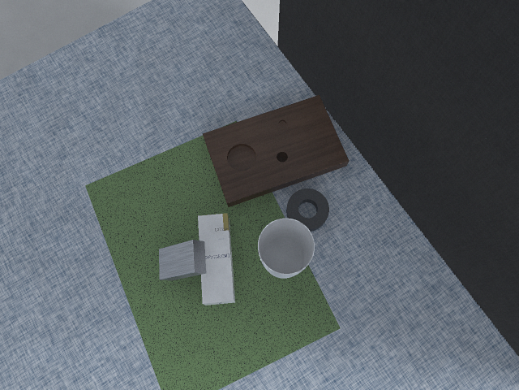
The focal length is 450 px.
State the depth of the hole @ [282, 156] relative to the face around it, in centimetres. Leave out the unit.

2

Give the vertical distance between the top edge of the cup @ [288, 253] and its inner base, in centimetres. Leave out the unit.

10

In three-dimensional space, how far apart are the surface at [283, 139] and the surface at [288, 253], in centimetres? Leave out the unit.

19

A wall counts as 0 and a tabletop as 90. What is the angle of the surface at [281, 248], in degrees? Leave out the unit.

90

